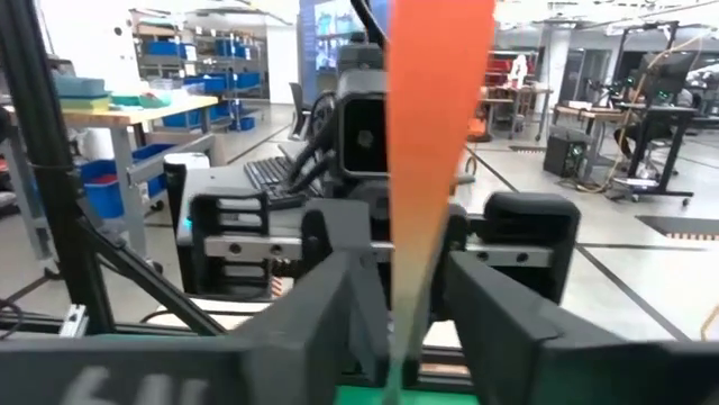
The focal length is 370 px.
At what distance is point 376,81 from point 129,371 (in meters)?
0.232

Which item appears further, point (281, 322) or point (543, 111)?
point (543, 111)

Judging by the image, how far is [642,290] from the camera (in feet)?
7.563

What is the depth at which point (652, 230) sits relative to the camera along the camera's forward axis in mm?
3181

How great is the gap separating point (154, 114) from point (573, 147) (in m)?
4.340

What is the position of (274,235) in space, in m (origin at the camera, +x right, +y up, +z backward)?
(-0.046, -0.016, -0.185)

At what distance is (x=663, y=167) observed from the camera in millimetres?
3911

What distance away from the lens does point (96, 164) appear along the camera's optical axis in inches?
80.29

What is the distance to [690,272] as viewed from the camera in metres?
2.527

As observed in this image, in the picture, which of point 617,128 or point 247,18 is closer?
point 617,128

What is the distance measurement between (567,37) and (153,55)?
16.592ft

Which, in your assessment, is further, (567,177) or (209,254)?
(567,177)

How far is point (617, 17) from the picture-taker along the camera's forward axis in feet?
14.682

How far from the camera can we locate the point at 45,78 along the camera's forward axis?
378mm

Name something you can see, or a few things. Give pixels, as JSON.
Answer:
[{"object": "orange-handled spoon", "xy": [433, 134]}]

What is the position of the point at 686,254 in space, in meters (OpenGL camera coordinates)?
(2.482, -0.385, -2.773)

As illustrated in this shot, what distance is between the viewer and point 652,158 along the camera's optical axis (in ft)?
13.567

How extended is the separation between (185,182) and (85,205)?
2.321 ft
